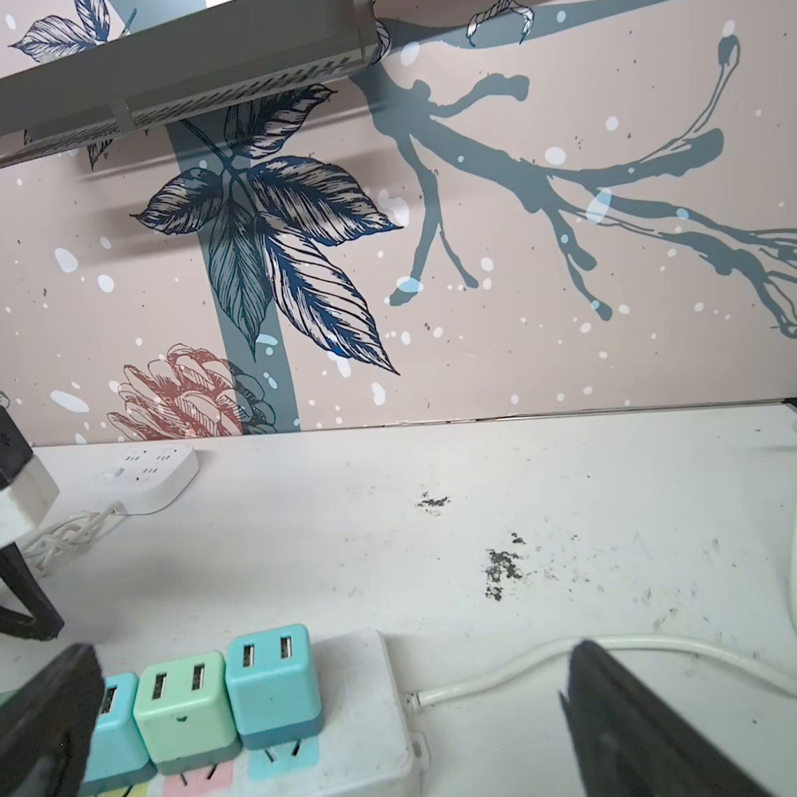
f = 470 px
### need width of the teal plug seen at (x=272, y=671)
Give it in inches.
1.6

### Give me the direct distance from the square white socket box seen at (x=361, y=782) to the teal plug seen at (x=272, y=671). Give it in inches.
2.4

